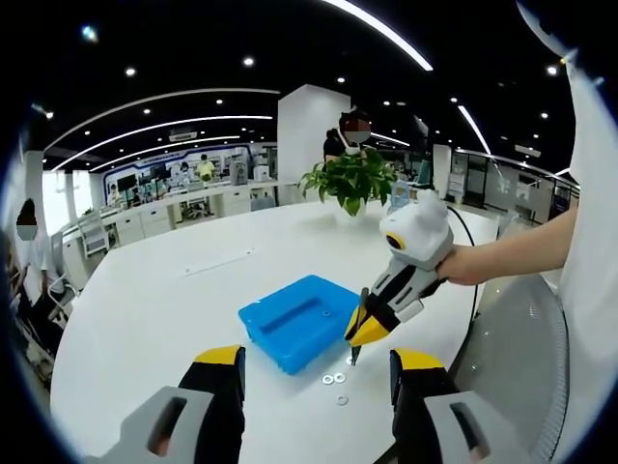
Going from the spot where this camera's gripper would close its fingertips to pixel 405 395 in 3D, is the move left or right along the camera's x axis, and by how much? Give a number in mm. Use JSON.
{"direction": "right", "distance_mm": 31}

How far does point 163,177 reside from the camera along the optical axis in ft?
12.034

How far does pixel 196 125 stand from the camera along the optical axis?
12.265 ft

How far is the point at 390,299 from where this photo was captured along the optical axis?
249mm

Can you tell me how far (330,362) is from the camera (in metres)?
0.263

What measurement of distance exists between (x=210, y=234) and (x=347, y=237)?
22.67 inches

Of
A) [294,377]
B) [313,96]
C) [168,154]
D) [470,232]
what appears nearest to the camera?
[294,377]

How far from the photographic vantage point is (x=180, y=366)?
0.728 feet

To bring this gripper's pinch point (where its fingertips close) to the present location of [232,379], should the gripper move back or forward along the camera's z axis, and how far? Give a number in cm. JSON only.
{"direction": "back", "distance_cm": 4.7}

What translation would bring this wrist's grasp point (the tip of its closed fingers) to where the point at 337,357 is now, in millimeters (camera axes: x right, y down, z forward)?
(22, 100, 157)

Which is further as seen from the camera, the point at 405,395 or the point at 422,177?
the point at 422,177

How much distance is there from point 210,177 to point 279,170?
2.346 m

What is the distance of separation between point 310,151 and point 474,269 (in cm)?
299.2

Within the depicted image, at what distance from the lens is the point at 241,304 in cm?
38.3

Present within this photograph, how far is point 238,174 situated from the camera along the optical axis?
2973 millimetres

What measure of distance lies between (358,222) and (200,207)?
176.18 inches

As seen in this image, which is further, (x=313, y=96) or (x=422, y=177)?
(x=313, y=96)

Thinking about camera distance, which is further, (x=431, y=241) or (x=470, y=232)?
(x=470, y=232)

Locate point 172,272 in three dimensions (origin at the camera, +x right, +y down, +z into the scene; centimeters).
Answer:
(-43.8, 6.5, 48.4)

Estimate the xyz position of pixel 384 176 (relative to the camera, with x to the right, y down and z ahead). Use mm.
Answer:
(253, -289, 737)

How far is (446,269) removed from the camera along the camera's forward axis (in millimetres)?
205

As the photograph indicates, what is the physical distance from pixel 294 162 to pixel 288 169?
245 mm

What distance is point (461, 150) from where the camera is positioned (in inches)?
171.54

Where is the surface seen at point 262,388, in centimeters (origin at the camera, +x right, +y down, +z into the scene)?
(-7.7, 18.3, 21.7)

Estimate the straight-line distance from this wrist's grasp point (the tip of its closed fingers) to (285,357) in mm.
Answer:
130

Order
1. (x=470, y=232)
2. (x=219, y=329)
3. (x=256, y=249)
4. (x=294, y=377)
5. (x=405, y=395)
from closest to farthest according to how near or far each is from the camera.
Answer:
(x=405, y=395) → (x=294, y=377) → (x=219, y=329) → (x=256, y=249) → (x=470, y=232)

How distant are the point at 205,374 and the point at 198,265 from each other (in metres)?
0.557
